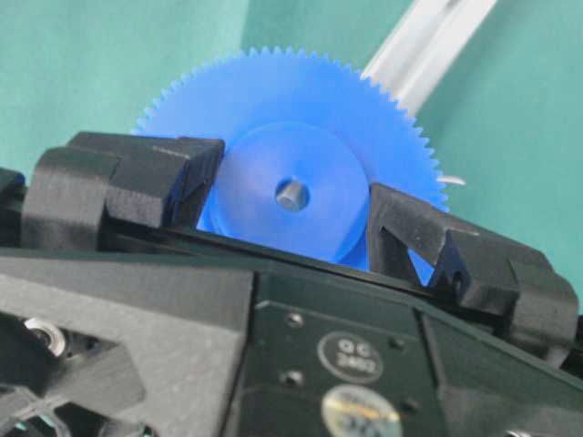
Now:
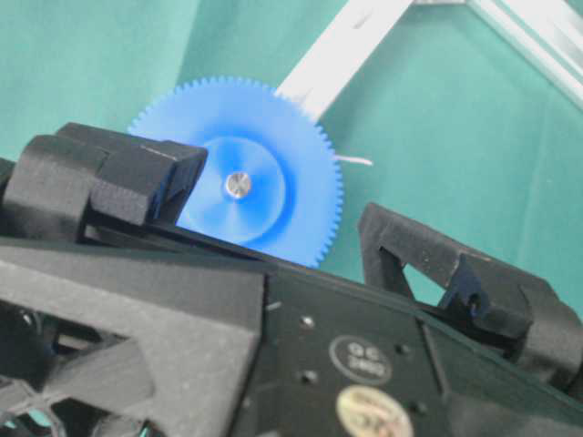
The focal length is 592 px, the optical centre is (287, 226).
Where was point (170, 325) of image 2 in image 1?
moved
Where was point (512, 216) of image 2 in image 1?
out of view
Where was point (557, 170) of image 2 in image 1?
out of view
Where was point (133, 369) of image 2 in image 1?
moved
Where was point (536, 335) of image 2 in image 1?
moved
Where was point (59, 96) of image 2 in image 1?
[80, 90]
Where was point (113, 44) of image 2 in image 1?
[144, 22]
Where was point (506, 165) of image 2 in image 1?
out of view
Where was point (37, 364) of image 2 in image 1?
on the gripper
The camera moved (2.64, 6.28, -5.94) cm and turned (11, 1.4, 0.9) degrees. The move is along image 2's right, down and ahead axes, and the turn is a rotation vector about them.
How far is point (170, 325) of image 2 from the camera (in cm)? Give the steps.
Match in image 1: it moved, so can't triangulate
Depth by eye: about 9.0 cm
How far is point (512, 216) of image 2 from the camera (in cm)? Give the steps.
Match in image 1: out of view, so can't triangulate
Depth by eye: about 33.6 cm
